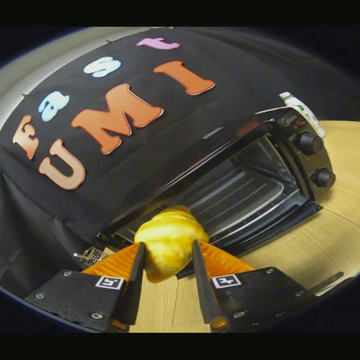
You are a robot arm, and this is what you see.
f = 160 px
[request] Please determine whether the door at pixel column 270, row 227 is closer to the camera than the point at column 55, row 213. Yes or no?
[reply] yes
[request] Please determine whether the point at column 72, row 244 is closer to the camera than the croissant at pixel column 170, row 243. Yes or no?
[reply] no
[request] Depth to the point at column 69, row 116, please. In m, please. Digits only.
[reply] 0.673
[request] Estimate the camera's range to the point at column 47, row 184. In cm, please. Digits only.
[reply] 81.4
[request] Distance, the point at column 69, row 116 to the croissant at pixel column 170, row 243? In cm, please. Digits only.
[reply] 92.5
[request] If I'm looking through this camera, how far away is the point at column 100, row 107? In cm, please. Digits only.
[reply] 67.8
